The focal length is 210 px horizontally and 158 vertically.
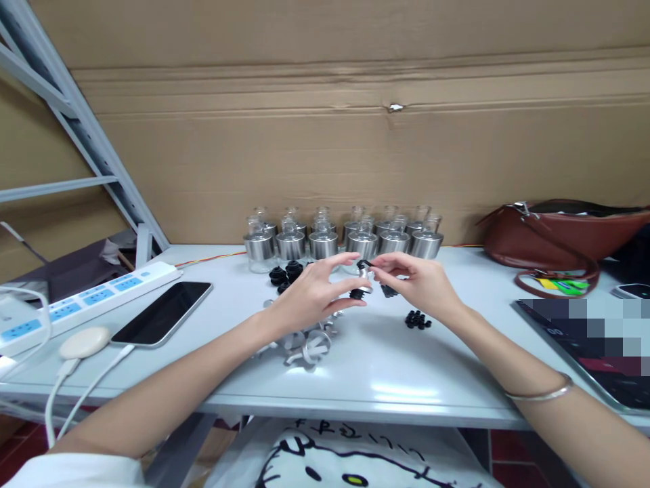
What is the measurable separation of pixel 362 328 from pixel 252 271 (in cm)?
26.2

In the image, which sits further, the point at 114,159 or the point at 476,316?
the point at 114,159

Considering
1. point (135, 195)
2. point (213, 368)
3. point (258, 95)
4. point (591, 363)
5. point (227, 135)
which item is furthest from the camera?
point (135, 195)

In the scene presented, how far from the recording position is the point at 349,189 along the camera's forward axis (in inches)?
18.39

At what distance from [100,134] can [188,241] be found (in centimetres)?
32.4

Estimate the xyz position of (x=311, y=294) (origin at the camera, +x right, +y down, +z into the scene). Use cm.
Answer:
(-1.5, 7.2, 23.2)

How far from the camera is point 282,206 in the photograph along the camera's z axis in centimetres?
48.5

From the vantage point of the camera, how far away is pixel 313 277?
9.55 inches

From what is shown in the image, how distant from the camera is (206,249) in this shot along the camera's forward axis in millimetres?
567

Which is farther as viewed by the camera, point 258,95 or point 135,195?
point 135,195

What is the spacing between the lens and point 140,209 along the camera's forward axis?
476 mm

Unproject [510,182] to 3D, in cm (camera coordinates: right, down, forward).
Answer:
(36.0, -15.8, 42.9)

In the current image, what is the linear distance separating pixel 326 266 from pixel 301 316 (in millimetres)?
77

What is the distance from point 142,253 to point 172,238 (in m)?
0.082

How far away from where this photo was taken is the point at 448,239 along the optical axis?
0.545 metres

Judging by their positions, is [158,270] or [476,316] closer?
[476,316]

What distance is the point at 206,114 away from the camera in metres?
0.358

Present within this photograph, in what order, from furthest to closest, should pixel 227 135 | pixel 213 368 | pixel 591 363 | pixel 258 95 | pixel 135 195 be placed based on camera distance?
pixel 135 195 > pixel 227 135 > pixel 258 95 > pixel 591 363 > pixel 213 368

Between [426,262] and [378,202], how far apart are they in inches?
11.10

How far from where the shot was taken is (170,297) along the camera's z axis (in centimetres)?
62.6

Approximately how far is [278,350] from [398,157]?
18.62 inches

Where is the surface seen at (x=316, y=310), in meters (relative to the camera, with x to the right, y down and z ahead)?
(-0.010, 0.095, 0.232)

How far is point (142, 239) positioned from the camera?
50.2cm
